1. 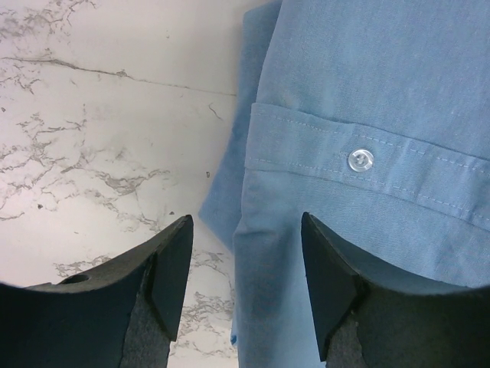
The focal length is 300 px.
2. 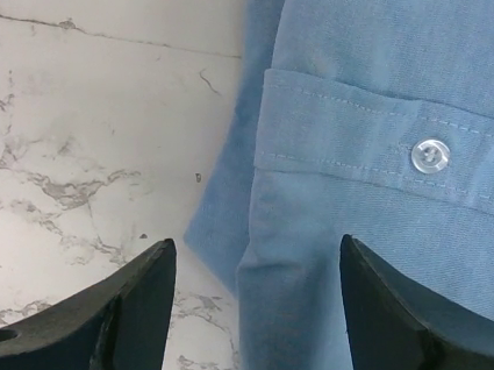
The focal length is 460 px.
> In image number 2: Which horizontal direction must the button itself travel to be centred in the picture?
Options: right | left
left
